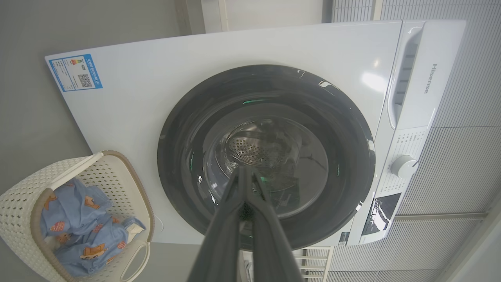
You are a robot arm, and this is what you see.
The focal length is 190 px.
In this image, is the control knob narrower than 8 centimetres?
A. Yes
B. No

A.

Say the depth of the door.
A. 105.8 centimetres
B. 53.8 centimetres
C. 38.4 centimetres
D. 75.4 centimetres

C.

